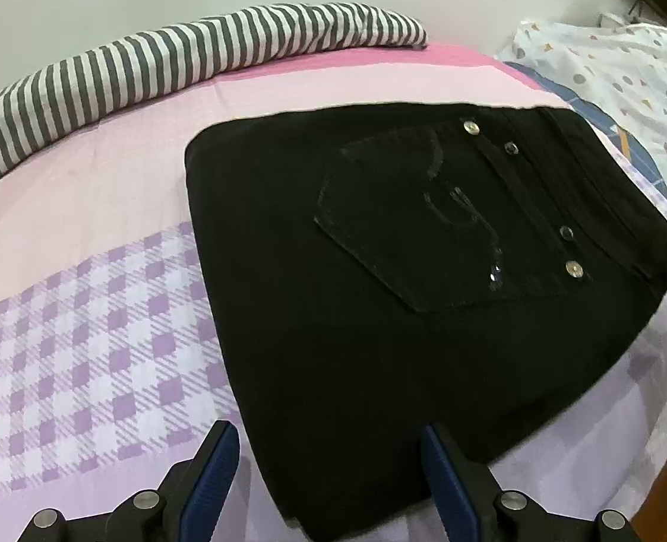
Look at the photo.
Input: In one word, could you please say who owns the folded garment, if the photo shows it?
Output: Unknown
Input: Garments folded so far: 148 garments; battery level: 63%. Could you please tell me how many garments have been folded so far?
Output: So far, 148 garments have been folded.
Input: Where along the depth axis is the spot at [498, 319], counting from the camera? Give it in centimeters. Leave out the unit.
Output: 15.1
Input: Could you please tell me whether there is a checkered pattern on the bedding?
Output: Yes, there is.
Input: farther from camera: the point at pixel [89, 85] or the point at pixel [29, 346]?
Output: point at pixel [89, 85]
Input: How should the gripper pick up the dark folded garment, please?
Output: Grip an edge gently and lift slowly.
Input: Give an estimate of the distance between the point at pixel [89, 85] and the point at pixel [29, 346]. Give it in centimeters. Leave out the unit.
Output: 29.7
